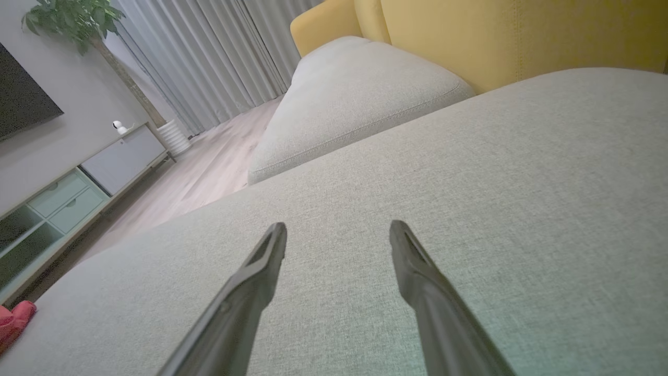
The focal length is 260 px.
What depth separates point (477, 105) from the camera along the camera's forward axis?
33.8 cm

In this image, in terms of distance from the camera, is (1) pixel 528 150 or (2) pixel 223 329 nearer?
(2) pixel 223 329

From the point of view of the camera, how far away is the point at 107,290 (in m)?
0.336

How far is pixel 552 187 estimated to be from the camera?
183 mm

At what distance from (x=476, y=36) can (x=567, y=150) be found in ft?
1.429

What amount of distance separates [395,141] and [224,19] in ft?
12.251

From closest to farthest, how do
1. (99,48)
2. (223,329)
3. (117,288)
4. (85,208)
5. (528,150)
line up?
(223,329) < (528,150) < (117,288) < (85,208) < (99,48)

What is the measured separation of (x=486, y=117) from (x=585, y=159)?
126mm

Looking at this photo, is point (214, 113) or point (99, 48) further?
point (214, 113)

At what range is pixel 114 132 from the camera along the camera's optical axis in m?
2.655

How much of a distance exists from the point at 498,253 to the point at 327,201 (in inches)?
6.45

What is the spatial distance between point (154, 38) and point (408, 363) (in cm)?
435.8

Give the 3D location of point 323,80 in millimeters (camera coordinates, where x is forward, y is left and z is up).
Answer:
(927, 40, 466)

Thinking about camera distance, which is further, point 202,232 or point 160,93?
point 160,93

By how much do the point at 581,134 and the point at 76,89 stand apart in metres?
3.674

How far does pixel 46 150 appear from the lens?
199.4 cm

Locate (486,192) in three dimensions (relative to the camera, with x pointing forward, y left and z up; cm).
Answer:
(20.2, -12.0, 1.3)

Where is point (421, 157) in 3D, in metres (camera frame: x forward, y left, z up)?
(0.275, -0.093, 0.055)

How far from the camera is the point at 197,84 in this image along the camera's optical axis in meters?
3.439

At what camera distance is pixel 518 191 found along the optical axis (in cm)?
19.1

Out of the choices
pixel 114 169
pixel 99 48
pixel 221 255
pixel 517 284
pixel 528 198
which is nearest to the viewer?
pixel 517 284

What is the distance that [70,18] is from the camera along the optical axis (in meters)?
2.193

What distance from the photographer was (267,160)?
0.610 m
